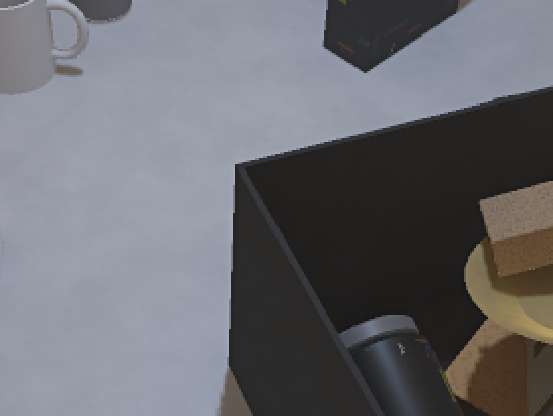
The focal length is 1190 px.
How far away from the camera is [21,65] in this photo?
1.148m

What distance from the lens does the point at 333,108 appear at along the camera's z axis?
1181mm

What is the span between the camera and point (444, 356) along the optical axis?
968mm

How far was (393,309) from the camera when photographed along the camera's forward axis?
3.238ft

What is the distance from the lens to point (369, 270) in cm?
93.5
